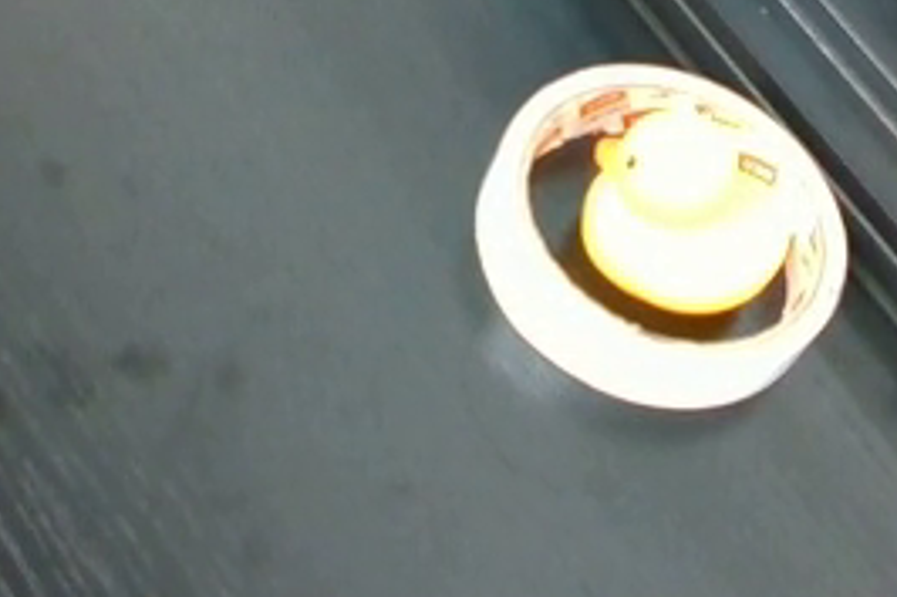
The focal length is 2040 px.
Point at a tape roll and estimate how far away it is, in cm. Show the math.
Position in the image: (632, 365)
Edges: (503, 134), (811, 340)
Span in pixels = √((811 - 503)² + (340 - 134)²) = 371 px
Actual span ≈ 8.9 cm
Depth = focal length × actual span / span in pixels = 2040 × 8.9 / 371 = 48.9 cm
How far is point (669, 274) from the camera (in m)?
0.494
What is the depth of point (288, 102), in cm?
51.1
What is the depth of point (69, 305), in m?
0.463
